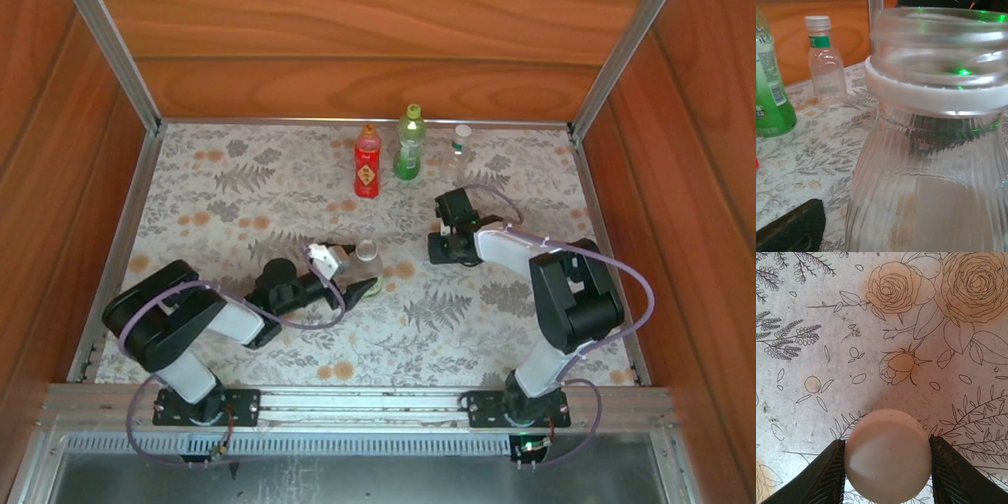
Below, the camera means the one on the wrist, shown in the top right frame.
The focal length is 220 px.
The green bottle at [760, 79] is located 32 cm from the end effector's fingertips.
